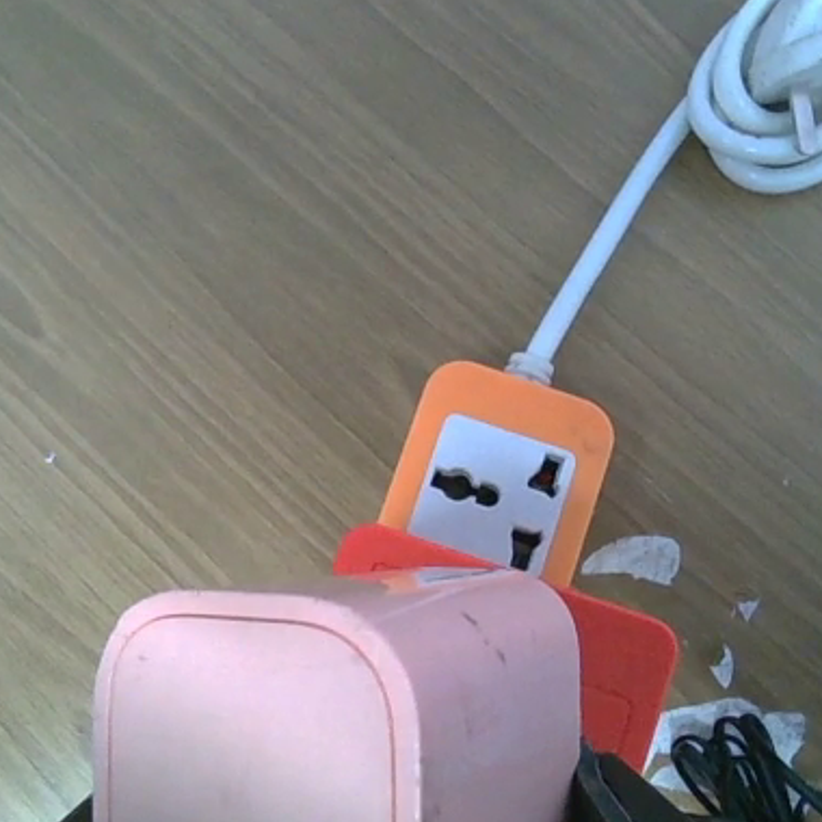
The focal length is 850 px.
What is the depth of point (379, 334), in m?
0.245
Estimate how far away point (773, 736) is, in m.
0.224
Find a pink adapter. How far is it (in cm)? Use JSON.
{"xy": [336, 760], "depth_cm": 6.4}
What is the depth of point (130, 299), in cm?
24.9
